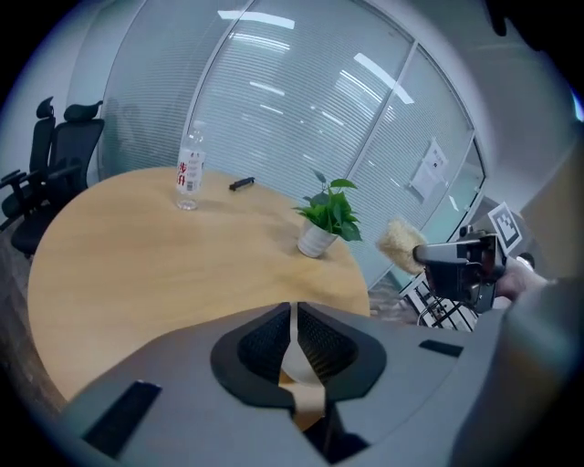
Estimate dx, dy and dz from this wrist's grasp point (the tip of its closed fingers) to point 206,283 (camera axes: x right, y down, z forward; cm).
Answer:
(-15.4, 2.9, 9.6)

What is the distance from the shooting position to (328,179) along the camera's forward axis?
871mm

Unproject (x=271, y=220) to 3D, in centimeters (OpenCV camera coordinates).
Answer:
(-7.2, -5.2, 47.6)

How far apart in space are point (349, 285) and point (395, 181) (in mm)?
977

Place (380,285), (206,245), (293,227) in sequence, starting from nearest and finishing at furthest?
(206,245), (293,227), (380,285)

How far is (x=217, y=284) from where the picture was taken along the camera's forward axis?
214mm

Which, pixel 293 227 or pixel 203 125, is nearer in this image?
pixel 203 125

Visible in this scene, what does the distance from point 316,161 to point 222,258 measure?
80.8 cm

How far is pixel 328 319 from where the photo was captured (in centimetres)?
7.7

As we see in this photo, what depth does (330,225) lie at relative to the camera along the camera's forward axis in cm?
31.1

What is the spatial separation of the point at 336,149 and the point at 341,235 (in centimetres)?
71.6

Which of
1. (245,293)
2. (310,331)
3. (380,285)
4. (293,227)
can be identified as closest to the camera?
(310,331)

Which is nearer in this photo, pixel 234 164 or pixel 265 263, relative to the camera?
pixel 265 263

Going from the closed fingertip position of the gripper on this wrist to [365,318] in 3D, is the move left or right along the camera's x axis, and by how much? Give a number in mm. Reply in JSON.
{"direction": "right", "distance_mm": 37}

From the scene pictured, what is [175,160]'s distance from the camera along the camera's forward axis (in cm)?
69.6

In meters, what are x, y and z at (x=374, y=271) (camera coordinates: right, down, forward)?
(0.897, 0.396, 1.344)

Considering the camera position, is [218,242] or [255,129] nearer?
[218,242]

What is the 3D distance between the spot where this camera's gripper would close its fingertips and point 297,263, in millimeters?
236

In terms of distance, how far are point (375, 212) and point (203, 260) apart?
1.158 metres

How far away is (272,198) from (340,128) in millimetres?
628

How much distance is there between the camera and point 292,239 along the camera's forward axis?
0.428 metres

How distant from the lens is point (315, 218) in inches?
13.66

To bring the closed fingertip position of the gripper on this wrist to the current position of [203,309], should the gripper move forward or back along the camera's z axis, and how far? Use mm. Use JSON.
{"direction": "forward", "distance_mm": 61}

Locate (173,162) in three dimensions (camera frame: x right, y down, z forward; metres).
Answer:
(-0.804, -0.493, 0.700)

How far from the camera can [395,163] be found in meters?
0.802

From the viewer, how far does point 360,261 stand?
125.4 centimetres

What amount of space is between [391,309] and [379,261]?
748mm
